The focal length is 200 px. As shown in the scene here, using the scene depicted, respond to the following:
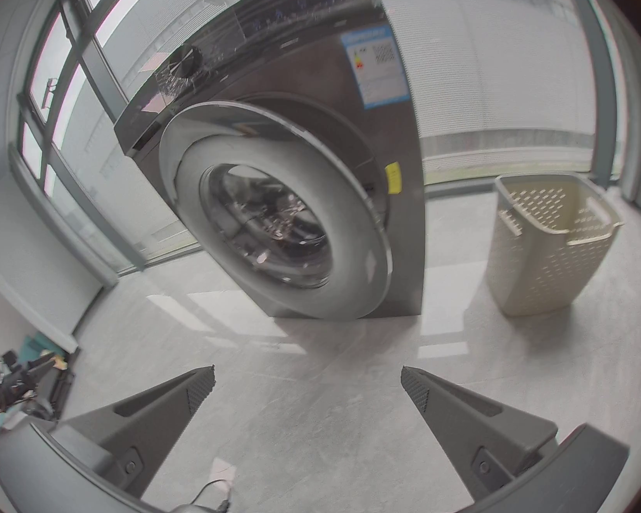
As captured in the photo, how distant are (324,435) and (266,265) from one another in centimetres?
51.6

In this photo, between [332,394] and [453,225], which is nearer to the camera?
[332,394]

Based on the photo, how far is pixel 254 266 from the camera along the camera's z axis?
1.847ft

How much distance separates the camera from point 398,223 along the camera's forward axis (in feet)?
1.251

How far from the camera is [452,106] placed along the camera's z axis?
721 mm

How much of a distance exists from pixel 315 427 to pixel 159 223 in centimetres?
202.9

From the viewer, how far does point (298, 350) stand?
2.199 ft

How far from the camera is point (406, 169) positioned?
30.6 centimetres

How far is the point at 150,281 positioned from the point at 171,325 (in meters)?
1.065

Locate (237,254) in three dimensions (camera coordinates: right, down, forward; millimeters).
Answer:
(-229, -8, 532)

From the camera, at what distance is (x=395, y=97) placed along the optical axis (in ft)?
0.767

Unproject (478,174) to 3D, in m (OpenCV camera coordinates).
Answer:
(0.898, -0.465, 0.936)

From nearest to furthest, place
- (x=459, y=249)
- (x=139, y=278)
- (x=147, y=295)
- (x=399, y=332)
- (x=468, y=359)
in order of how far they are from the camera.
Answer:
(x=468, y=359)
(x=399, y=332)
(x=459, y=249)
(x=147, y=295)
(x=139, y=278)

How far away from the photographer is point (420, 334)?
0.573 meters

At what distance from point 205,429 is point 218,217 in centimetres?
75.8

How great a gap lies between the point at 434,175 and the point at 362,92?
97.2 centimetres

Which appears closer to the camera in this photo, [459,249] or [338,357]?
[338,357]

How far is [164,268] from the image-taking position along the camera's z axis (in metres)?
1.724

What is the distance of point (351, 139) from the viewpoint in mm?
291

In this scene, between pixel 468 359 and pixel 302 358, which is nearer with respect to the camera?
pixel 468 359

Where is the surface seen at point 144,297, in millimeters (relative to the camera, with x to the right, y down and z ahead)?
(-1665, 375, 1467)

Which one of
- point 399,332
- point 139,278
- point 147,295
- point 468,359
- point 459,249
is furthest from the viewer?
point 139,278

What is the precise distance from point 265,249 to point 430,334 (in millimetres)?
557
